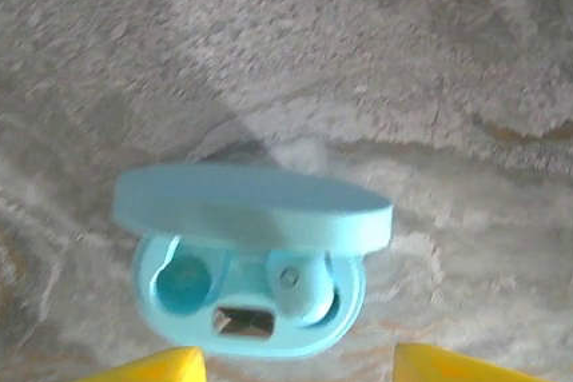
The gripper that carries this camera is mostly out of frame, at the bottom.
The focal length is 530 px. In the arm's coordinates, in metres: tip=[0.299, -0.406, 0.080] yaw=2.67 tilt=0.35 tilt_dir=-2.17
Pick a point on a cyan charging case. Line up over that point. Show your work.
Cyan charging case: at (249, 309)
Where the gripper would land: (289, 308)
Error right in the image ≈ -0.010 m
Error up in the image ≈ -0.004 m
Image right, in the arm's axes = (cos(yaw), sin(yaw)) = (cos(2.67), sin(2.67)) = (-0.891, 0.454)
Image up, in the arm's axes = (-sin(yaw), cos(yaw)) = (-0.454, -0.891)
Move = error right × image right + error up × image up = -0.010 × (-0.891, 0.454) + (-0.004) × (-0.454, -0.891) = (0.011, -0.001) m
Target = tip + move = (0.299, -0.406) + (0.011, -0.001) = (0.310, -0.407) m
Length of the move = √(0.011² + (-0.001)²) = 0.011 m
Lined up to begin with (within 0.02 m)? 0.011 < 0.02, so yes
